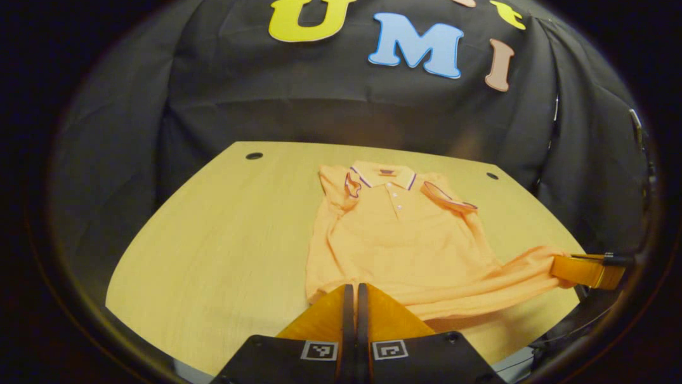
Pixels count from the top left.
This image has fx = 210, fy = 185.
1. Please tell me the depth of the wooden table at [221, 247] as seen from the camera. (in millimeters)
Roughly 301 mm.
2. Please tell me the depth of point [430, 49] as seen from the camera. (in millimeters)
Roughly 569 mm.
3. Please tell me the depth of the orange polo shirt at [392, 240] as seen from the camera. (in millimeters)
Roughly 349 mm.
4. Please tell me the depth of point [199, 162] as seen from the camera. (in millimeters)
Roughly 870 mm.
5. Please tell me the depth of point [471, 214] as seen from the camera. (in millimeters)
Roughly 399 mm.
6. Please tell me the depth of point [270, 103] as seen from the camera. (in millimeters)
Roughly 735 mm.
